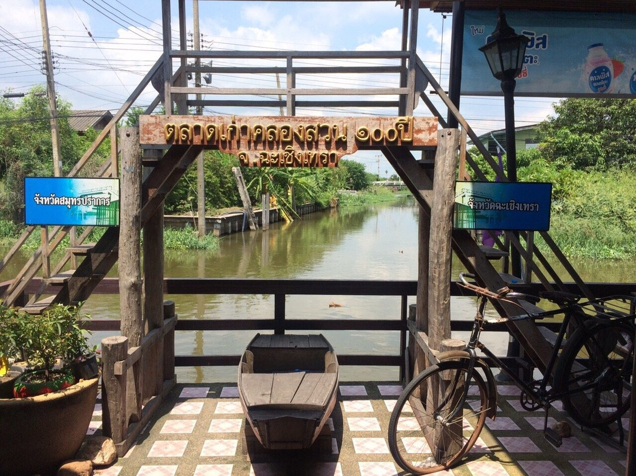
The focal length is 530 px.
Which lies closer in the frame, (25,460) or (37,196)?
(25,460)

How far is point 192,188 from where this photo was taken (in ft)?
96.2

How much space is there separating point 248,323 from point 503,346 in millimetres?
5534

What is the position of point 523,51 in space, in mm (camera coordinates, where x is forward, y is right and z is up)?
(5363, 2068, 1873)

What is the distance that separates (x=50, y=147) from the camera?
2744 centimetres

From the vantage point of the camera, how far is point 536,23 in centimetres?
704

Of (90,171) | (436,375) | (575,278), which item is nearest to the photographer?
(436,375)

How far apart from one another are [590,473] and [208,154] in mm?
28984

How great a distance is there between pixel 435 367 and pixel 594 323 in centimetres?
142

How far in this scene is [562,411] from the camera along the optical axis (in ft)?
17.4

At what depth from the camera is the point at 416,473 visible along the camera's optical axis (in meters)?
4.03

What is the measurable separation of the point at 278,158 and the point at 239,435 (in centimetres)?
245

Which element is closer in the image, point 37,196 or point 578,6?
point 37,196

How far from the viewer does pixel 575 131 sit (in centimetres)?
2766

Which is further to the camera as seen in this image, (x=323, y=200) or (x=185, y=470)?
(x=323, y=200)

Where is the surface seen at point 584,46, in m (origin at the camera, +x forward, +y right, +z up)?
(7.14, 3.56, 2.55)

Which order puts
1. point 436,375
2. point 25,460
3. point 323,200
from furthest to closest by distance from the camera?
1. point 323,200
2. point 436,375
3. point 25,460

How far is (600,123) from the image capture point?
89.1ft

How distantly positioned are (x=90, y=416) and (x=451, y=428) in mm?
2800

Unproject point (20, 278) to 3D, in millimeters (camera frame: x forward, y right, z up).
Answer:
(5320, -2967, -408)

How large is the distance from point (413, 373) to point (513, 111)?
9.65 ft

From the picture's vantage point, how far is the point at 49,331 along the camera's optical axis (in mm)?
3936

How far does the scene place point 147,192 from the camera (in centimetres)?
491
